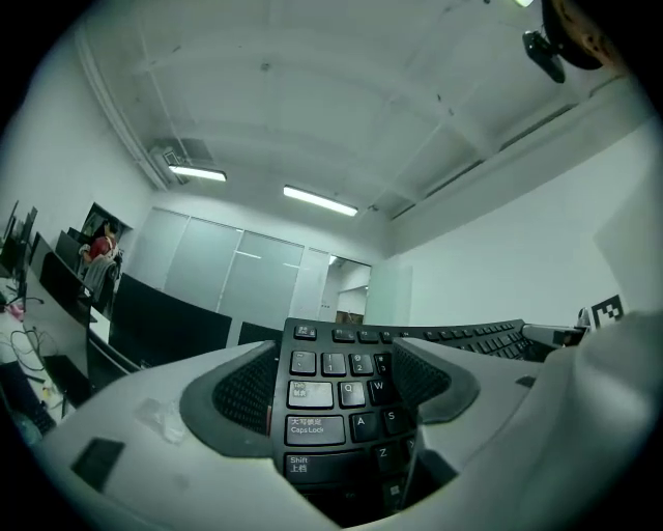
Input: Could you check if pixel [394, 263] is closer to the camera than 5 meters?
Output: Yep.
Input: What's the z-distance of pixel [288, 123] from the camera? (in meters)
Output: About 1.750 meters.
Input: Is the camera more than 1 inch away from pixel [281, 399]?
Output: Yep.
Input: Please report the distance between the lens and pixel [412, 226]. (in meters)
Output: About 2.765 meters.
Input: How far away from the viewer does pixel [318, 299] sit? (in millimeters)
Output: About 2619 millimeters.
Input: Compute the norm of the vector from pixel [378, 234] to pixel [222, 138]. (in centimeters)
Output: About 343.7 centimeters.
